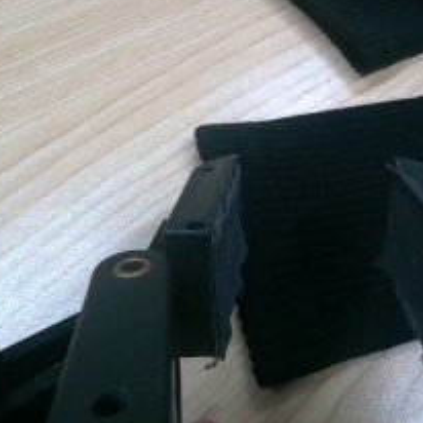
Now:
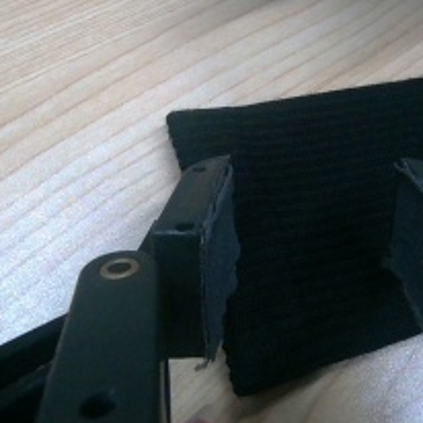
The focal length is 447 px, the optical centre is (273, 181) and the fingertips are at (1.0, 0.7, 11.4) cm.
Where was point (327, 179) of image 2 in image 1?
[347, 192]
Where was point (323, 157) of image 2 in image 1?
[343, 171]
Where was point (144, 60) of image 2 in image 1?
[174, 82]
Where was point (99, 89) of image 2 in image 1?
[134, 109]
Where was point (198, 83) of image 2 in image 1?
[224, 103]
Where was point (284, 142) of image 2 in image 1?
[306, 158]
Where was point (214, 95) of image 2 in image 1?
[240, 114]
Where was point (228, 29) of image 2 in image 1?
[251, 52]
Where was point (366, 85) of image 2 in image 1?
[381, 102]
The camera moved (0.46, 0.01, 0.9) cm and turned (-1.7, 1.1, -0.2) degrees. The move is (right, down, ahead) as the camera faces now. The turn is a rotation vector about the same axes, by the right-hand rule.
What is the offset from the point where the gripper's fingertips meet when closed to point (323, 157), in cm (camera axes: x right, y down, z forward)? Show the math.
Match in image 1: (343, 171)
Lens distortion: small, but the parallax is too slight for a reliable depth
Depth ≈ 12.7 cm
Right of the camera = (x − centre x) × depth ÷ focal length = (323 − 273) × 12.7 ÷ 447 = 1.4 cm
Down from the camera = (y − centre y) × depth ÷ focal length = (157 − 181) × 12.7 ÷ 447 = -0.7 cm
Offset = (right, down, depth) − fingertips = (1.4, -0.7, 12.7) − (1.0, 0.7, 11.4) = (0.4, -1.4, 1.3) cm
Between the fingers? no
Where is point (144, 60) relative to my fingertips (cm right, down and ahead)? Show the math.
Match in image 1: (174, 82)
Lens distortion: small
Corrected for the turn = (174, 82) rotated by (1.7, -1.1, 0.2) degrees = (165, 67)
Disparity in x = 165 − 144 = 21 px
Pixels from centre = 165 − 273 = -108 px
Depth = (focal length × move right − pixels from centre × move ahead) ÷ disparity = (447 × 0.46 − (-108) × 0.9) ÷ 21 = (205.62 − (-97.2)) ÷ 21 = 302.82 ÷ 21 = 14.4 cm
Right of the camera = (x − centre x) × depth ÷ focal length = (144 − 273) × 14.4 ÷ 447 = -4.2 cm
Down from the camera = (y − centre y) × depth ÷ focal length = (60 − 181) × 14.4 ÷ 447 = -3.9 cm
Offset = (right, down, depth) − fingertips = (-4.2, -3.9, 14.4) − (1.0, 0.7, 11.4) = (-5.2, -4.6, 3.0) cm
Between the fingers? no
